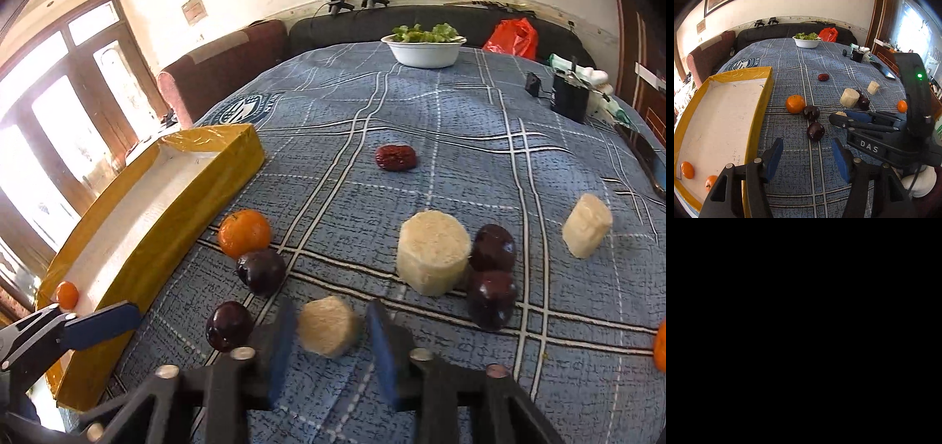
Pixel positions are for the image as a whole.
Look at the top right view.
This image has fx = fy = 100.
### Quick check: width of the dark plum located at <815, 132>, in inches? No need to be exact.
Around 1 inch.

### Tell me which of the orange mandarin located at <795, 104> and the dark plum located at <815, 132> is more distant from the lens.
The orange mandarin.

